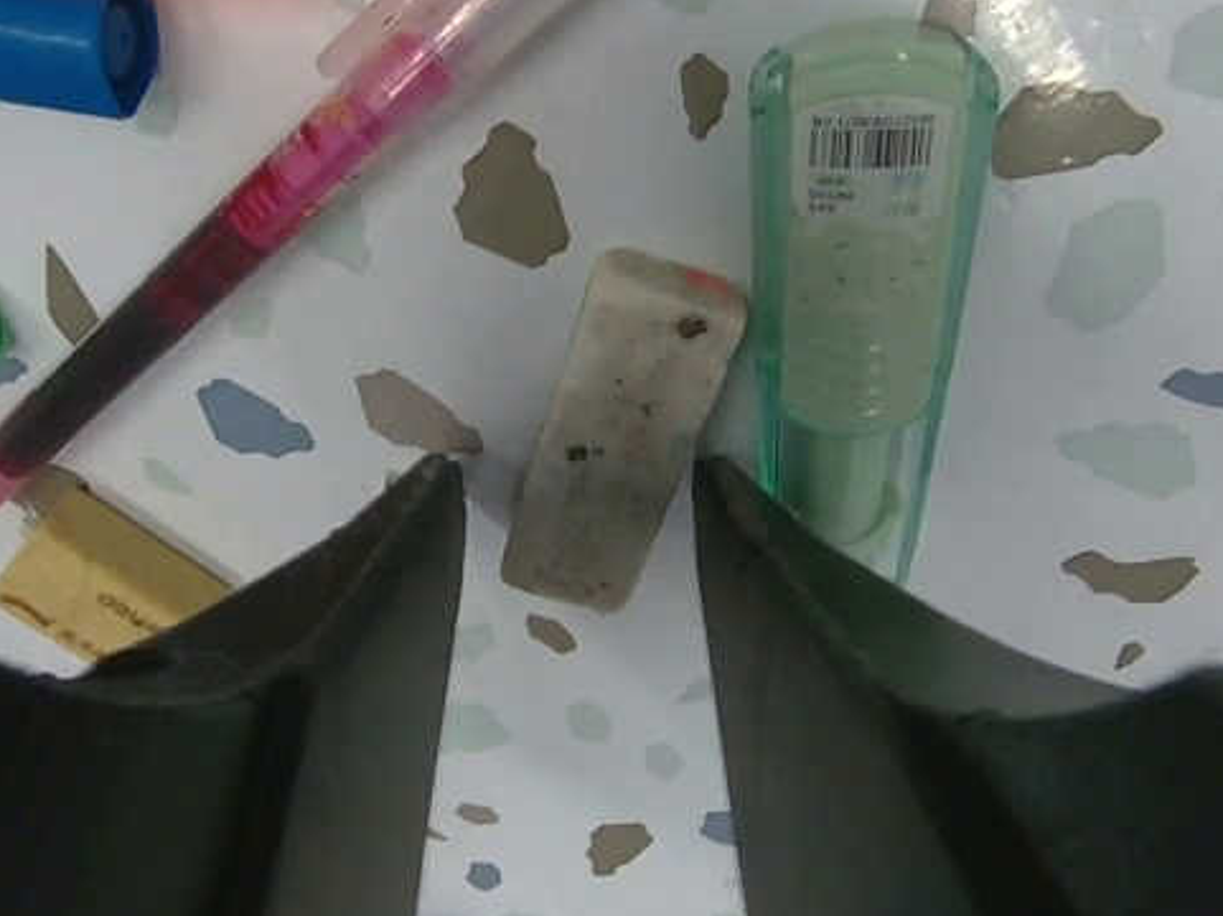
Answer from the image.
the small speckled eraser at pixel (662, 324) grip opening - 20 millimetres
